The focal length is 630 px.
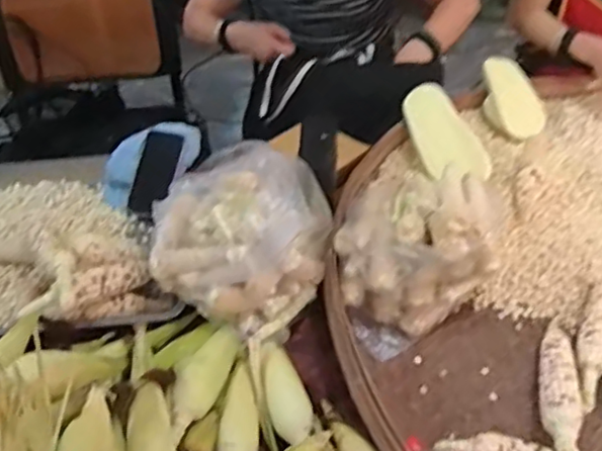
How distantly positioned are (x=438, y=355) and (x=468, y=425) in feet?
0.372

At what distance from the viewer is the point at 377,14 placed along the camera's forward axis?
1.490 m

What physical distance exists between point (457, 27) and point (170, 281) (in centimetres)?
86.1

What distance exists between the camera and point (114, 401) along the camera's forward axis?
0.777 m

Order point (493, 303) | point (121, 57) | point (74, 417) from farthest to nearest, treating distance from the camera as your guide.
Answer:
point (121, 57), point (493, 303), point (74, 417)

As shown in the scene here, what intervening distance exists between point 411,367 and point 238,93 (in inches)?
70.25

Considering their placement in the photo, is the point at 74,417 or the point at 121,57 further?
the point at 121,57

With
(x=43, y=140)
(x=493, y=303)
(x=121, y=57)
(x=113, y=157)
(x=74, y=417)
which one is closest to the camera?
(x=74, y=417)

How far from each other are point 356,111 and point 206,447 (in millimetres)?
792

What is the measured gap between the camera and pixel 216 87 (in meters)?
2.604

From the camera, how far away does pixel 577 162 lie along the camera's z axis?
1255 millimetres

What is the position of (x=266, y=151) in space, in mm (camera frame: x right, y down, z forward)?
(-55, -118, 1003)

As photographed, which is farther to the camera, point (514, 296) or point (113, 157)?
point (113, 157)

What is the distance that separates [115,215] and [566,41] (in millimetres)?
1011

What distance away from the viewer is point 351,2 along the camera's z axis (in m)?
1.470

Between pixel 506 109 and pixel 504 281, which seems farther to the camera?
pixel 506 109

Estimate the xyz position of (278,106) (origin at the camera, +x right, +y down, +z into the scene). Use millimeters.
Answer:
(-46, -246, 1310)

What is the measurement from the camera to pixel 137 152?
118.7cm

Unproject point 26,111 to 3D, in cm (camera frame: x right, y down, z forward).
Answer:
(-71.6, -29.7, 164.2)

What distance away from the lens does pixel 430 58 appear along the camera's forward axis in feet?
4.379

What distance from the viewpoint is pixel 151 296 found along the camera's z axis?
3.346 ft

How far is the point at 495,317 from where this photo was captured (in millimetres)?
1015

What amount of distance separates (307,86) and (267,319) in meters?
0.560
